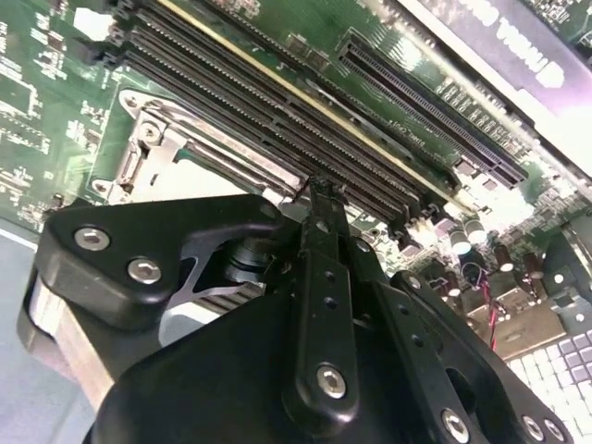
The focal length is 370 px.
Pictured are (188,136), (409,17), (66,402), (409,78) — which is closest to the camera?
(409,17)

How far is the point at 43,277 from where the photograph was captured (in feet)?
0.23

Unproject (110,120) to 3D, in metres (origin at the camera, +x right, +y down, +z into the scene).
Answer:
(-0.080, -0.043, 0.159)

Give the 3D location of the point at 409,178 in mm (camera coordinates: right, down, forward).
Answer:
(50, -18, 158)

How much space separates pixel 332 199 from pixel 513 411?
89 millimetres

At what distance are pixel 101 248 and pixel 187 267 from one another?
25 millimetres

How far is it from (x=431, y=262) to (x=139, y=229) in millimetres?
156

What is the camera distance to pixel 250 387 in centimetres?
6.2

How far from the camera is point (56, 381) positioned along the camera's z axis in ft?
0.59

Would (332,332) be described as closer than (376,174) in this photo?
Yes

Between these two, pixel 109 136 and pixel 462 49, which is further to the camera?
pixel 109 136

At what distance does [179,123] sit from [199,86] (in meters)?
0.02

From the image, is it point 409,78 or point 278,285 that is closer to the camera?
point 278,285

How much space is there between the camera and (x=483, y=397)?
0.284 feet

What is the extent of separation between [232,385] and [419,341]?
0.04 m

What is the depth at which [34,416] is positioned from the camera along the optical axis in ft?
0.55

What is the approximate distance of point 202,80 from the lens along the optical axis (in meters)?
0.14

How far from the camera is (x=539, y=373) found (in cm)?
16.6

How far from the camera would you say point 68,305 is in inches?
2.66

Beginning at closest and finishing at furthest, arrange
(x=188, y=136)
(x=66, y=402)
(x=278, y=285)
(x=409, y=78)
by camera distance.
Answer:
(x=278, y=285)
(x=409, y=78)
(x=188, y=136)
(x=66, y=402)

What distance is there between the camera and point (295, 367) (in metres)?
0.06

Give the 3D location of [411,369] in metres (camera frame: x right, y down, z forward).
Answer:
(0.023, 0.029, 0.072)
